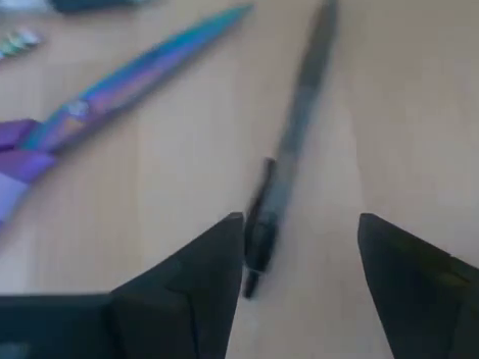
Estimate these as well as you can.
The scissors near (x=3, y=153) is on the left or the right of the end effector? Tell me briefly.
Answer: Left, I think.
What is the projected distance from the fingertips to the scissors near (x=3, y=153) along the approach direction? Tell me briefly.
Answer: Approx. 3.7 cm.
